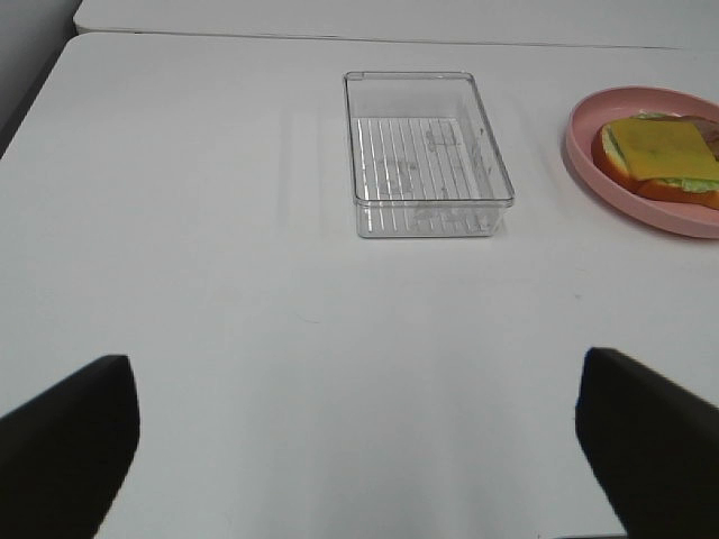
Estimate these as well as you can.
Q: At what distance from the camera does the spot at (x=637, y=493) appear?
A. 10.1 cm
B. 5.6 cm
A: A
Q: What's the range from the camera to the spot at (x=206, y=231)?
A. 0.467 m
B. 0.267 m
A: A
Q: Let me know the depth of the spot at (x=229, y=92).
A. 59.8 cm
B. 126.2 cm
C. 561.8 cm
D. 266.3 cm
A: A
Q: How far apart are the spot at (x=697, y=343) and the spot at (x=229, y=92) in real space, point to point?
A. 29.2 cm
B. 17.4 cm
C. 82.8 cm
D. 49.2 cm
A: D
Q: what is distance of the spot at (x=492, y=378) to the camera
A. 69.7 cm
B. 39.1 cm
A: B
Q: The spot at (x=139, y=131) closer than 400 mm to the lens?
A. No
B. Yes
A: A
